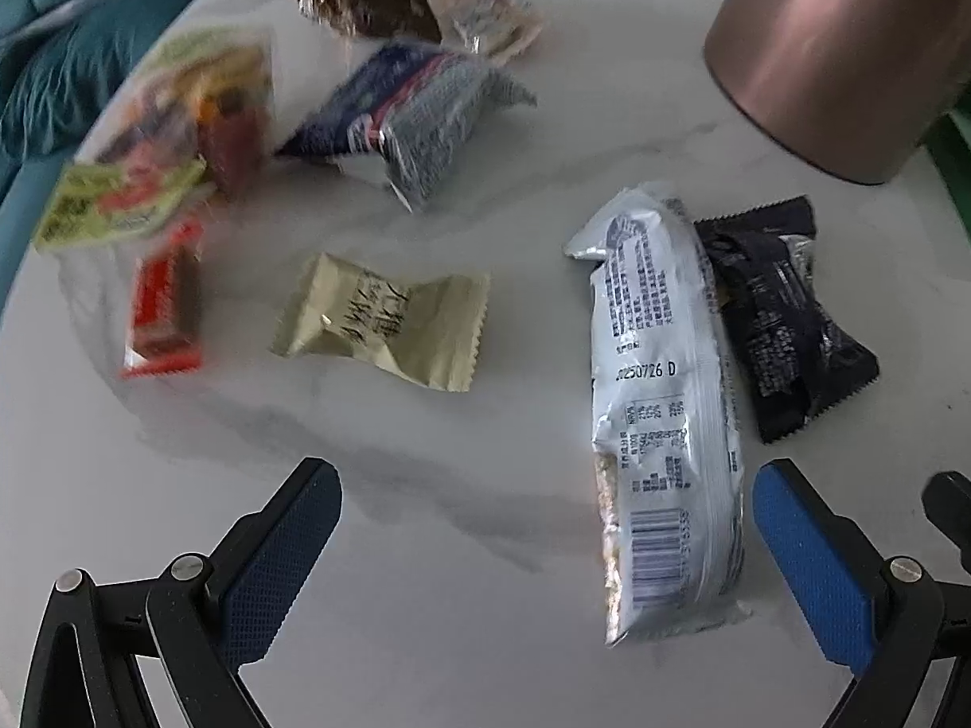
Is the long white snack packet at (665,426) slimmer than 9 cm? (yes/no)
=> Yes.
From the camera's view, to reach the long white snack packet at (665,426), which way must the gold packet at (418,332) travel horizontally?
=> Right.
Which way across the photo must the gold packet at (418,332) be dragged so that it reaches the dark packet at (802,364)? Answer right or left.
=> Right.
